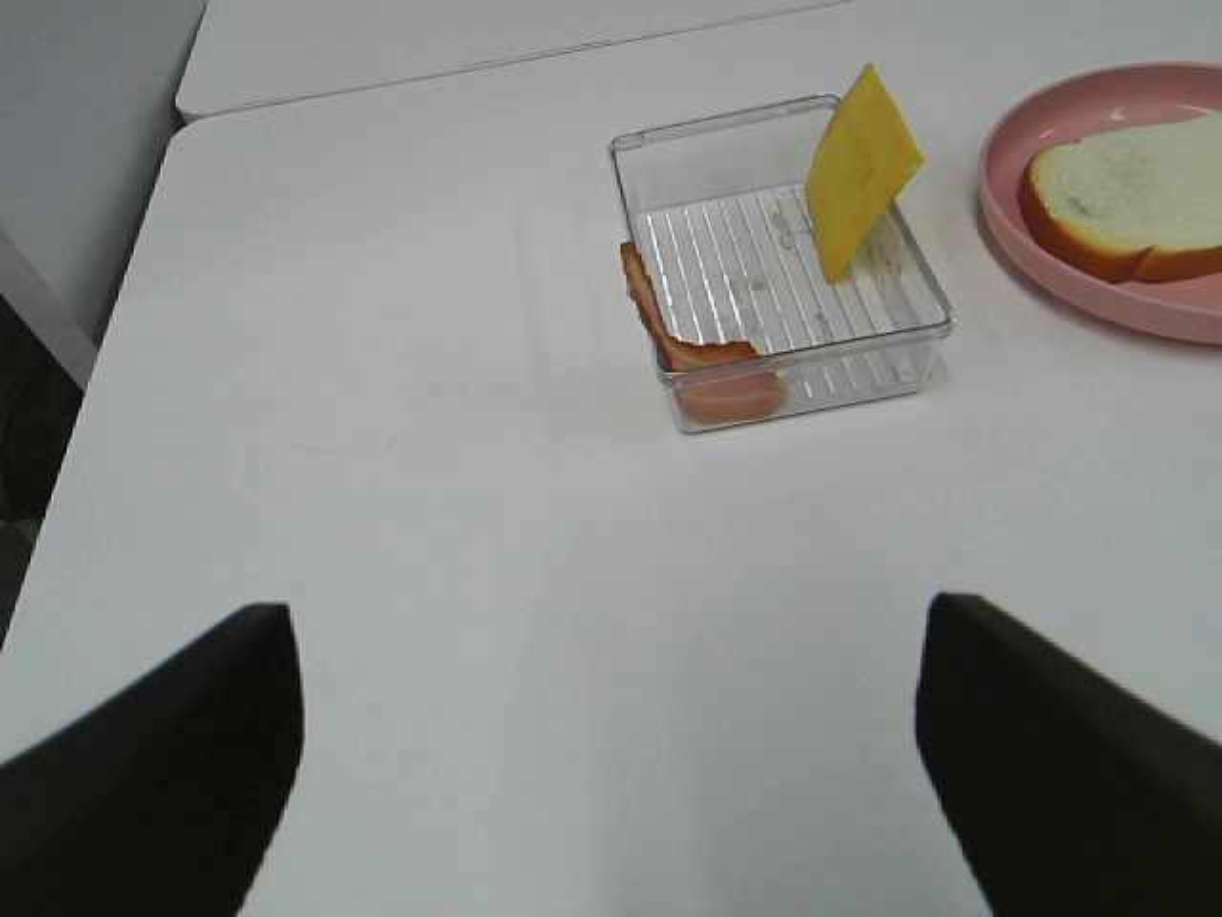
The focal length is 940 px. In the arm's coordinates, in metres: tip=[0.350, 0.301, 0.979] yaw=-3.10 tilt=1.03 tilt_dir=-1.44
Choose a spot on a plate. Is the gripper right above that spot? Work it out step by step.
Plate: at (1184, 304)
Where the gripper would land: below the image
Offset right in the image ≈ 0.234 m
Offset up in the image ≈ 0.253 m
Image right, in the arm's axes = (cos(yaw), sin(yaw)) = (cos(-3.10), sin(-3.10)) = (-0.999, -0.042)
Image up, in the arm's axes = (-sin(yaw), cos(yaw)) = (0.042, -0.999)
Move = offset right · image right + offset up · image up = 0.234 · (-0.999, -0.042) + 0.253 · (0.042, -0.999) = (-0.223, -0.263) m
New position = tip + move = (0.350, 0.301) + (-0.223, -0.263) = (0.127, 0.038) m
Length of the move = √((-0.223)² + (-0.263)²) = 0.345 m
Lined up (within 0.02 m)? 0.345 ≥ 0.02, so no
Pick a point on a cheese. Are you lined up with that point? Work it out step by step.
Cheese: at (863, 170)
Where the gripper would land: below the image
Offset right in the image ≈ 0.107 m
Offset up in the image ≈ 0.348 m
Image right, in the arm's axes = (cos(yaw), sin(yaw)) = (cos(-3.10), sin(-3.10)) = (-0.999, -0.042)
Image up, in the arm's axes = (-sin(yaw), cos(yaw)) = (0.042, -0.999)
Move = offset right · image right + offset up · image up = 0.107 · (-0.999, -0.042) + 0.348 · (0.042, -0.999) = (-0.092, -0.352) m
New position = tip + move = (0.350, 0.301) + (-0.092, -0.352) = (0.258, -0.051) m
Length of the move = √((-0.092)² + (-0.352)²) = 0.364 m
Lined up (within 0.02 m)? 0.364 ≥ 0.02, so no
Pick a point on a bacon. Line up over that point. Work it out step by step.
Bacon: at (663, 339)
Where the gripper would land: below the image
Offset right in the image ≈ 0.001 m
Offset up in the image ≈ 0.243 m
Image right, in the arm's axes = (cos(yaw), sin(yaw)) = (cos(-3.10), sin(-3.10)) = (-0.999, -0.042)
Image up, in the arm's axes = (-sin(yaw), cos(yaw)) = (0.042, -0.999)
Move = offset right · image right + offset up · image up = 0.001 · (-0.999, -0.042) + 0.243 · (0.042, -0.999) = (0.009, -0.243) m
New position = tip + move = (0.350, 0.301) + (0.009, -0.243) = (0.359, 0.058) m
Length of the move = √(0.009² + (-0.243)²) = 0.243 m
Lined up already (within 0.02 m)? 0.243 ≥ 0.02, so no
